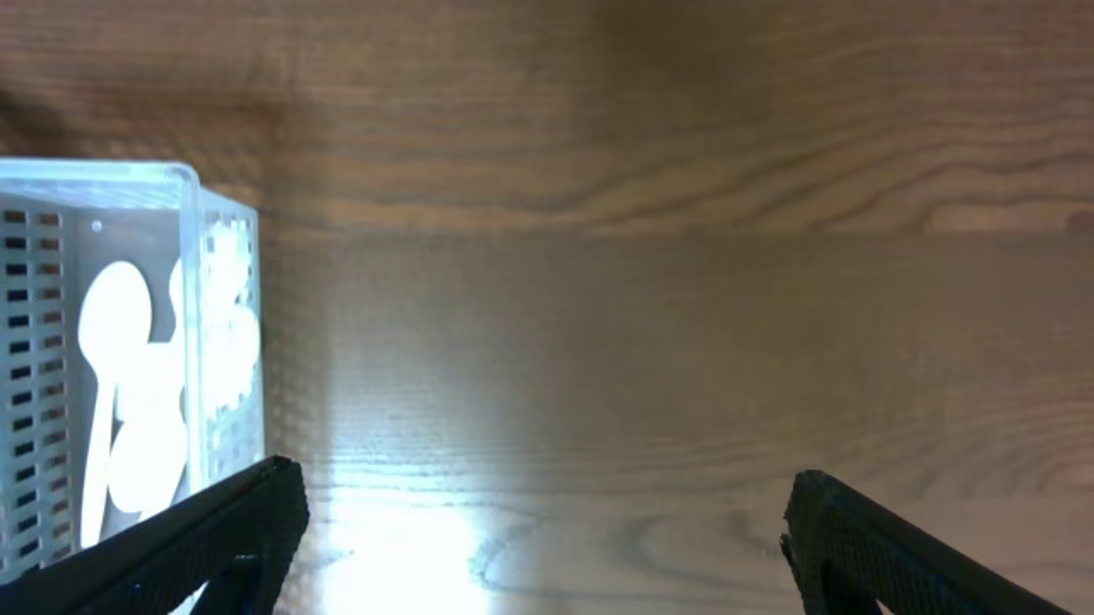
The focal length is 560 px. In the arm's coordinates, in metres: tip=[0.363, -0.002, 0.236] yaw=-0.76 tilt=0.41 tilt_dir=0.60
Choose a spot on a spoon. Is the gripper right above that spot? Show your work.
Spoon: at (115, 310)
Going straight down, the gripper lands at: (506, 349)
Gap right in the image ≈ -0.226 m
Gap up in the image ≈ 0.023 m
Image right, in the arm's axes = (cos(yaw), sin(yaw)) = (cos(-0.76), sin(-0.76)) = (0.725, -0.689)
Image up, in the arm's axes = (-sin(yaw), cos(yaw)) = (0.689, 0.725)
Move = gap right × image right + gap up × image up = -0.226 × (0.725, -0.689) + 0.023 × (0.689, 0.725) = (-0.148, 0.172) m
Goal = tip + move = (0.363, -0.002) + (-0.148, 0.172) = (0.215, 0.170) m
Distance to move = √((-0.148)² + 0.172²) = 0.227 m
Lined up (within 0.02 m)? 0.227 ≥ 0.02, so no
